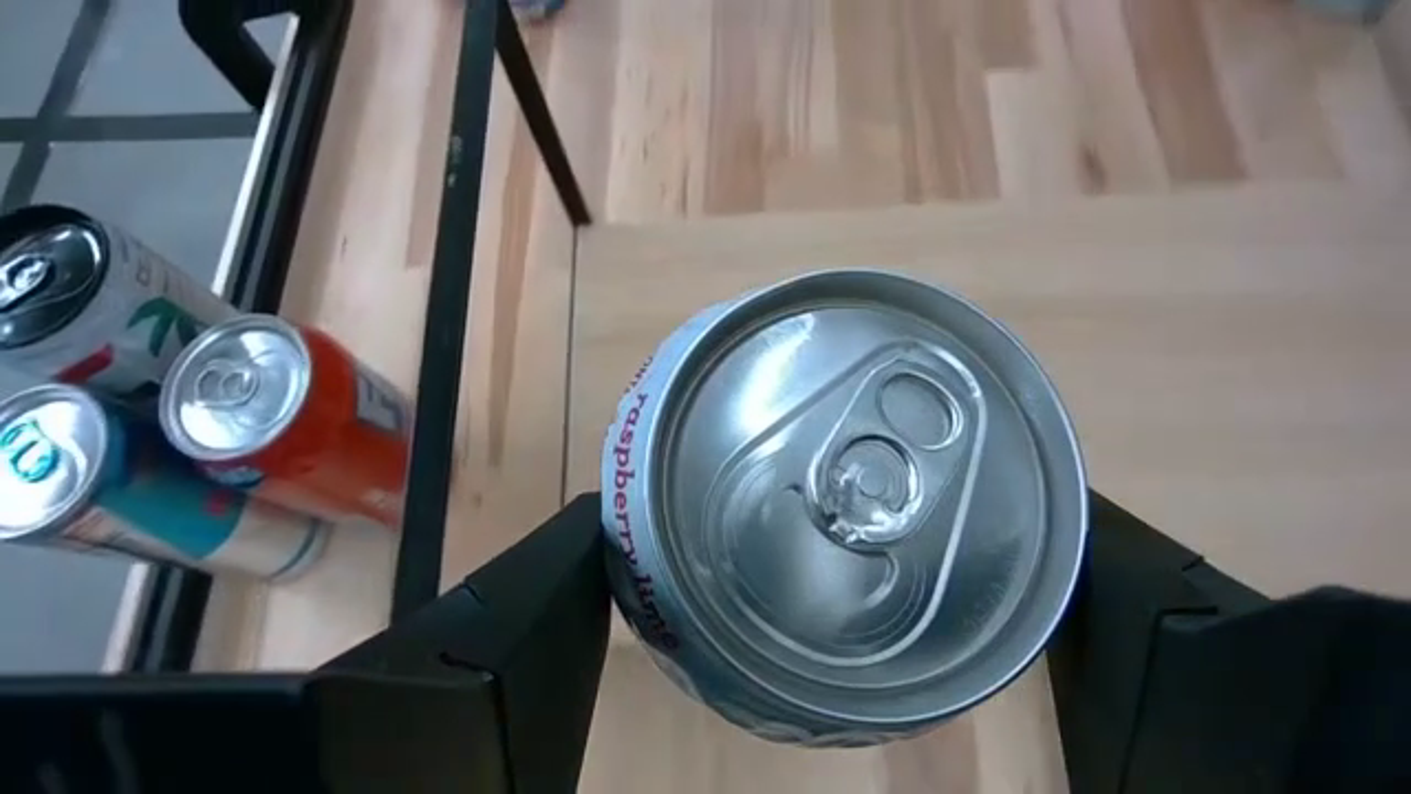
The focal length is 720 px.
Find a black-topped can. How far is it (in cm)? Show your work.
Pixel: (104, 309)
Edges: (79, 382), (128, 234)
Span in the image = √((128 - 79)² + (382 - 234)²) = 156 px
True span ≈ 5.3 cm
Depth = focal length × true span / span in the image = 720 × 5.3 / 156 = 24.5 cm
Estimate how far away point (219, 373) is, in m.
0.253
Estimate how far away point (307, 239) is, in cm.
42.2
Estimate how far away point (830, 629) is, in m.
0.083
